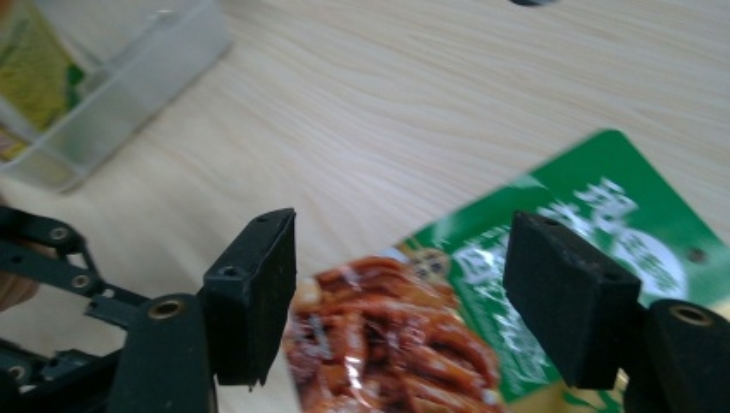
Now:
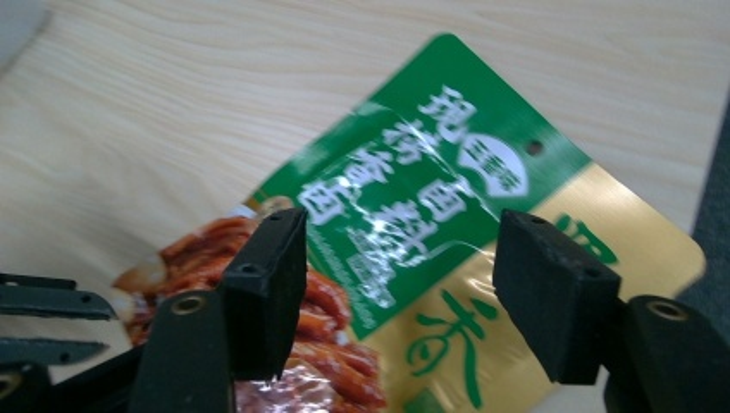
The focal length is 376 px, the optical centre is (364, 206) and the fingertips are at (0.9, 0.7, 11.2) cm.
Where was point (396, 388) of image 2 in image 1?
out of view
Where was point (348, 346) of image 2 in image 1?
[495, 406]
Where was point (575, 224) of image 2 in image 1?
out of view
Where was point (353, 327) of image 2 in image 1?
[501, 389]
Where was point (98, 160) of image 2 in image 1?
[263, 180]
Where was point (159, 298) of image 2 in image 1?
[313, 318]
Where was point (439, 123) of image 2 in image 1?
[595, 211]
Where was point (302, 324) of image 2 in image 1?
[449, 374]
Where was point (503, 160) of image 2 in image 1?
[661, 261]
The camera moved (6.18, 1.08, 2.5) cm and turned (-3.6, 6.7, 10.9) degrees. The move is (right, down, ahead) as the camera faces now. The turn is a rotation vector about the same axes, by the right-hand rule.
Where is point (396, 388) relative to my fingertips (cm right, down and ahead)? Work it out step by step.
In image 1: out of view, so can't triangulate
Depth by eye ≈ 15.4 cm
Right of the camera = (x − centre x) × depth ÷ focal length = (396 − 364) × 15.4 ÷ 376 = 1.3 cm
Down from the camera = (y − centre y) × depth ÷ focal length = (388 − 206) × 15.4 ÷ 376 = 7.5 cm
From the fingertips = (right, down, depth) − fingertips = (1.3, 7.5, 15.4) − (0.9, 0.7, 11.2) = (0.4, 6.8, 4.2) cm
If I closed now, would that point be between the fingertips? no
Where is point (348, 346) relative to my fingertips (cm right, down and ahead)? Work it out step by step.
In image 1: (495, 406)
Lens distortion: small
Without the rotation = (495, 406) rotated by (3.6, -6.7, -10.9) degrees = (475, 348)
Shift in x = 475 − 348 = 127 px
Pixels from centre = 475 − 364 = 111 px
Depth = (focal length × move right − pixels from centre × move ahead) ÷ shift = (376 × 6.18 − 111 × 2.5) ÷ 127 = (2323.68 − 277.5) ÷ 127 = 2046.18 ÷ 127 = 16.1 cm
Right of the camera = (x − centre x) × depth ÷ focal length = (348 − 364) × 16.1 ÷ 376 = -0.7 cm
Down from the camera = (y − centre y) × depth ÷ focal length = (346 − 206) × 16.1 ÷ 376 = 6.0 cm
From the fingertips = (right, down, depth) − fingertips = (-0.7, 6.0, 16.1) − (0.9, 0.7, 11.2) = (-1.6, 5.3, 4.9) cm
If I closed now, would that point be between the fingertips? no
